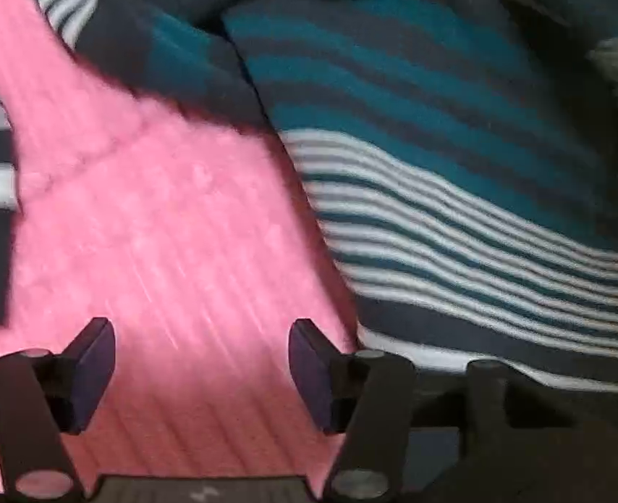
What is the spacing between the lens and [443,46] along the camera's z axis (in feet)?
0.816

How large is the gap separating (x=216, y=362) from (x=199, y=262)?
3.9cm

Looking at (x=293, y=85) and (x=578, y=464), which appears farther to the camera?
(x=293, y=85)

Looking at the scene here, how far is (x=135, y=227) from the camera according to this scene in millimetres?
204

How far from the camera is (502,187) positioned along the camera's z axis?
0.238 m

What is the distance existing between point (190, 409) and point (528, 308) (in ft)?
0.491

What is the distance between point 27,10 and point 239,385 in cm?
19.5

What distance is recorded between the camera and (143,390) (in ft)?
0.634

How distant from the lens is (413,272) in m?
0.211

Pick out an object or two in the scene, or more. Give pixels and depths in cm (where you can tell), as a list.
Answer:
- sweater (358, 64): 23.2 cm
- pink bedspread (177, 208)

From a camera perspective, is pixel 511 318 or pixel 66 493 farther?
pixel 511 318

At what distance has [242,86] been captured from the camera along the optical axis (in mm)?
218

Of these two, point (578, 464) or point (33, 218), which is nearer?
point (578, 464)

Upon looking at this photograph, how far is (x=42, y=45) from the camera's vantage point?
210 millimetres

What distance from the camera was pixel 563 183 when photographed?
0.817ft

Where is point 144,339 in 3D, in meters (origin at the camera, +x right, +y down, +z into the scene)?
(-0.061, 0.034, 0.197)

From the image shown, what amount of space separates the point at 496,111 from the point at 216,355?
0.170 m

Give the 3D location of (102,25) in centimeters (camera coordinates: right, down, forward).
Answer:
(-8.7, -9.8, 20.8)
